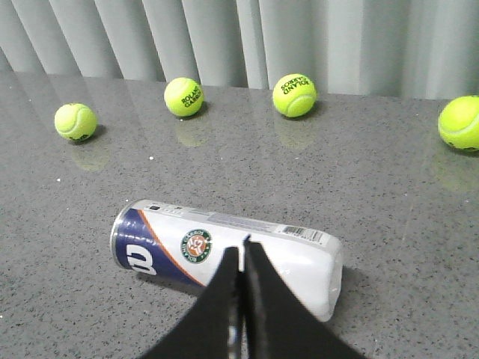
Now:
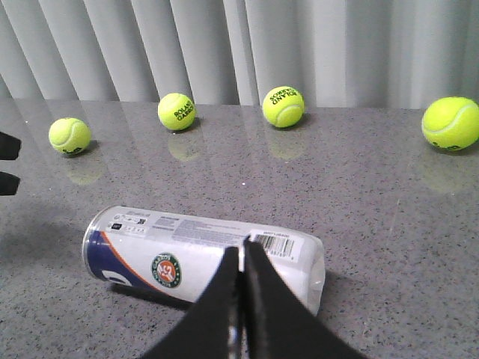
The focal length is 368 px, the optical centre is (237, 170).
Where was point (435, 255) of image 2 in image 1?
[448, 269]
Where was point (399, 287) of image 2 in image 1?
[410, 302]
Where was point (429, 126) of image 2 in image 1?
[445, 126]
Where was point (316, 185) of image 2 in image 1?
[328, 185]
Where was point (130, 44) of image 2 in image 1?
[134, 21]
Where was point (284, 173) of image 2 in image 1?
[294, 171]
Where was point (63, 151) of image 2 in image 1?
[70, 138]
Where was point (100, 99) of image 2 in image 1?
[104, 76]
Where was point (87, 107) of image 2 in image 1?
[91, 85]
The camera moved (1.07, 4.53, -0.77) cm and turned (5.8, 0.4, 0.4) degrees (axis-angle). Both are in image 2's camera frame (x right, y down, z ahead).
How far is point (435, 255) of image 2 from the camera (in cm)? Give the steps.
Match in image 1: (448, 269)
Lens distortion: small
Without the rotation = (448, 269) rotated by (-5.8, -0.4, -0.4) degrees = (452, 308)
Shift in y = 308 - 255 = 53 px
Pixels from centre = 308 - 170 = 138 px
Depth = (focal length · move down - pixels from centre · move ahead) / shift = (368 · 4.53 - 138 · (-0.77)) / 53 = (1667.04 - (-106.26)) / 53 = 1773.3 / 53 = 33.5 cm
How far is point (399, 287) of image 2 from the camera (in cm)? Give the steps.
Match in image 1: (410, 302)
Lens distortion: small
Without the rotation = (410, 302) rotated by (-5.8, -0.4, -0.4) degrees = (415, 344)
Shift in y = 344 - 287 = 57 px
Pixels from centre = 344 - 170 = 174 px
Depth = (focal length · move down - pixels from centre · move ahead) / shift = (368 · 4.53 - 174 · (-0.77)) / 57 = (1667.04 - (-133.98)) / 57 = 1801.02 / 57 = 31.6 cm
